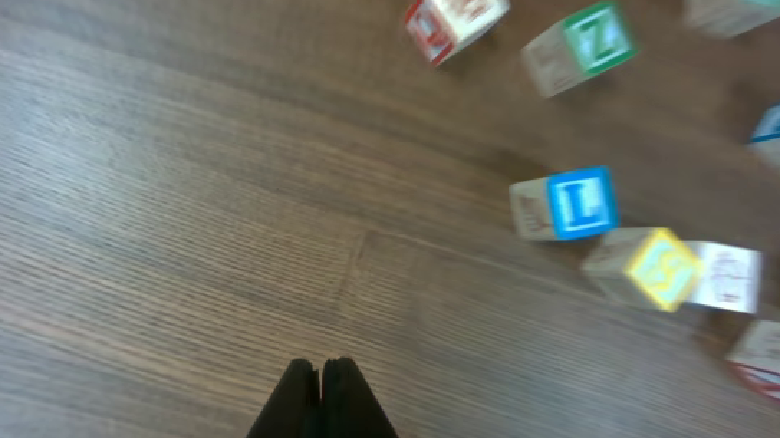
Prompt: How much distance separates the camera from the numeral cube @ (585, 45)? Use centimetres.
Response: 21.3 cm.

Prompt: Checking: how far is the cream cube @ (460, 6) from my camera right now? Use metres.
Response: 0.208 m.

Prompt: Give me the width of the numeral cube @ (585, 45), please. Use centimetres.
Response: 2.8 cm.

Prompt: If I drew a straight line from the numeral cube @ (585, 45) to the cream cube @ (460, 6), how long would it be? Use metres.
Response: 0.062 m.

